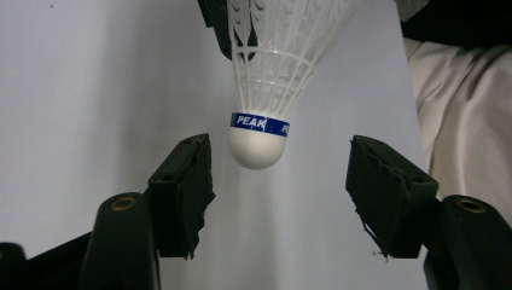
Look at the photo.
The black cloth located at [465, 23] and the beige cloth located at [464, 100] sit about 11.1 cm from each other.
